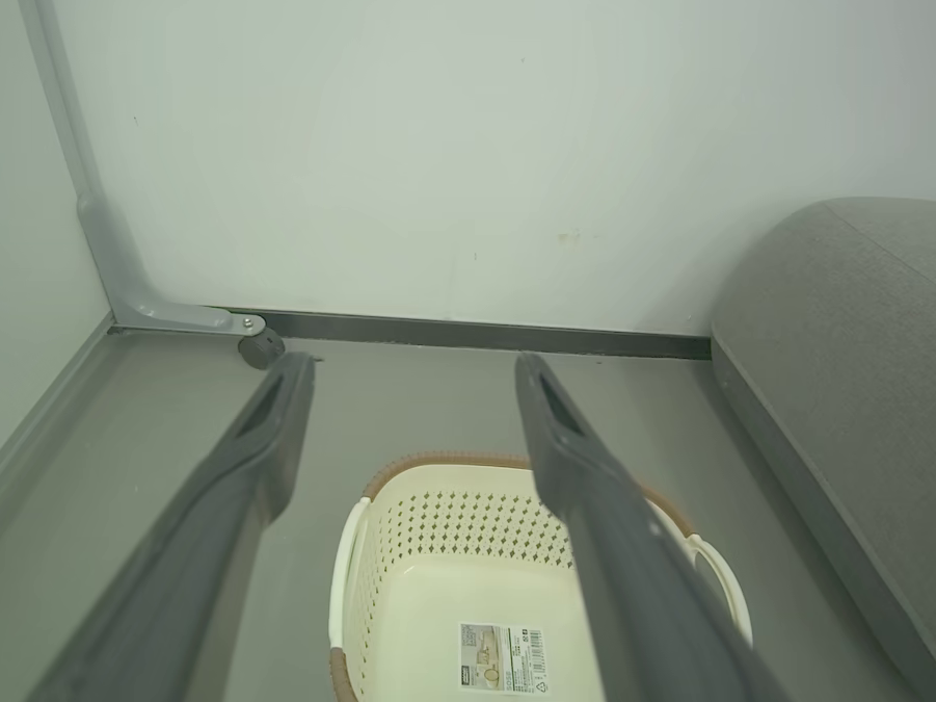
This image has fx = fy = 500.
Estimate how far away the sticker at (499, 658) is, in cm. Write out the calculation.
Actual size ≈ 8.4 cm
Endpoints: (459, 656), (545, 661)
Size in the image = √((545 − 459)² + (661 − 656)²) = 86 px
Distance from the camera = focal length × actual size ÷ size in the image = 500 × 8.4 ÷ 86 = 48.8 cm
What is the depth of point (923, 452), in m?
0.422
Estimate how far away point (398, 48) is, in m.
0.548
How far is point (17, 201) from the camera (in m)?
0.508
